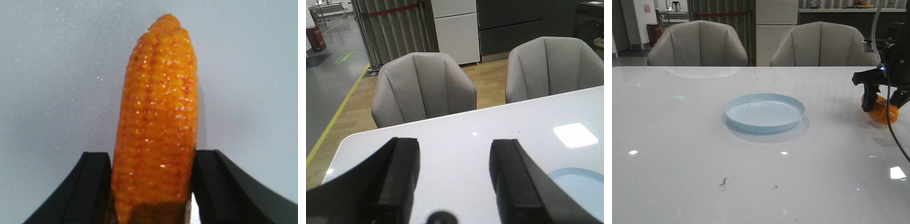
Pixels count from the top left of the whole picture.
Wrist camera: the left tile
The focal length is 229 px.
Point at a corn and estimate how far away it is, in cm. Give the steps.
Position in the image: (156, 125)
Opposite edges: (119, 115), (197, 126)
Apparent size = sqrt((197 - 119)^2 + (126 - 115)^2) = 79 px
True size ≈ 3.6 cm
Distance from the camera = focal length * true size / apparent size = 229 * 3.6 / 79 = 10.4 cm
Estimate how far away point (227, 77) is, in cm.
14.8
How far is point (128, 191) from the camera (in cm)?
9.6
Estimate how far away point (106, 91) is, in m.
0.150
